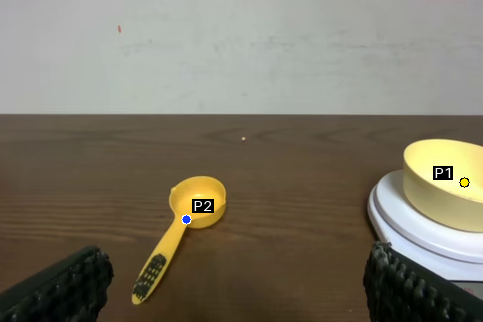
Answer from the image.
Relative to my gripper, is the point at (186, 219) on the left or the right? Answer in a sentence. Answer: It's left for the point at (186, 219).
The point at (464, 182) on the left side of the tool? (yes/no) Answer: no
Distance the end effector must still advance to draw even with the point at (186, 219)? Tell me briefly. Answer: Approximately 18.4cm.
